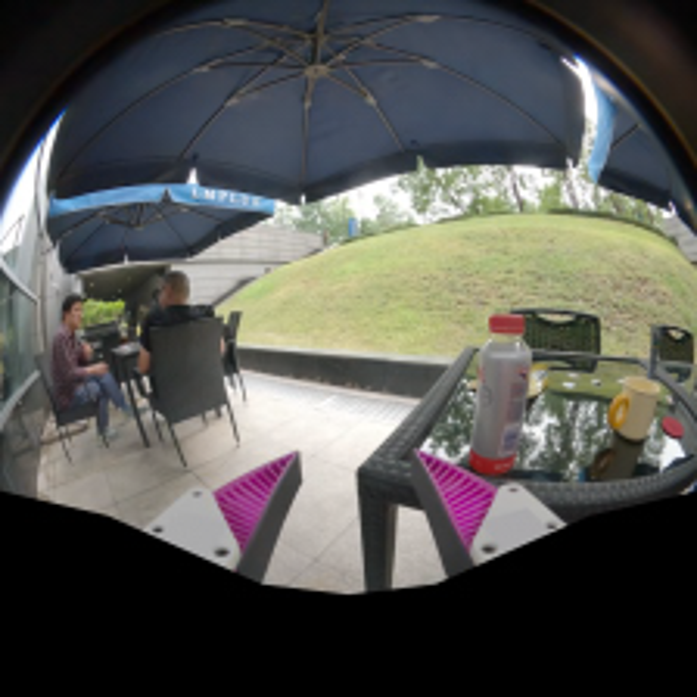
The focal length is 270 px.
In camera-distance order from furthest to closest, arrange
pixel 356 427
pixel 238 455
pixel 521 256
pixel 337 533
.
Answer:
pixel 521 256
pixel 356 427
pixel 238 455
pixel 337 533

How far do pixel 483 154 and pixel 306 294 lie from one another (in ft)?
14.013

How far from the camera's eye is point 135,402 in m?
1.493

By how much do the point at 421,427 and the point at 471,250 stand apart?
15.027ft

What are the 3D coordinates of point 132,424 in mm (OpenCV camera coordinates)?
(-2076, 737, 1883)

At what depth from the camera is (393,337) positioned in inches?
133.67

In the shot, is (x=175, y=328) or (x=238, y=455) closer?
(x=175, y=328)

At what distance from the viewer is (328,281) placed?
17.181 ft

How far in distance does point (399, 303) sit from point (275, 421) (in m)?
2.544

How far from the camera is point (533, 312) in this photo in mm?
1019

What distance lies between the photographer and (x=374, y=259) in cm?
507.1

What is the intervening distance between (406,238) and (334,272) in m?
1.657

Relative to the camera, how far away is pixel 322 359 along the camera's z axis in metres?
2.908

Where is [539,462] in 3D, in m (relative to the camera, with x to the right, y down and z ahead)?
(0.242, 0.145, 0.256)

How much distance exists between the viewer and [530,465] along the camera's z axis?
25.6 cm

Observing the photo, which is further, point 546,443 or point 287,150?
point 287,150

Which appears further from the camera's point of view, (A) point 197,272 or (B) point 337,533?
(A) point 197,272

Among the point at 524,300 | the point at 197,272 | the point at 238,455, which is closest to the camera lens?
the point at 238,455

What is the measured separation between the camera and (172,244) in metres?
3.429

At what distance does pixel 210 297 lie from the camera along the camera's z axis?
19.749 feet

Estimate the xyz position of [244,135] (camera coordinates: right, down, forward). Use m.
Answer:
(-0.763, -1.549, 1.398)

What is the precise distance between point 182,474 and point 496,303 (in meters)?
3.695

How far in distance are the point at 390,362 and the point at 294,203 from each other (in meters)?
1.766
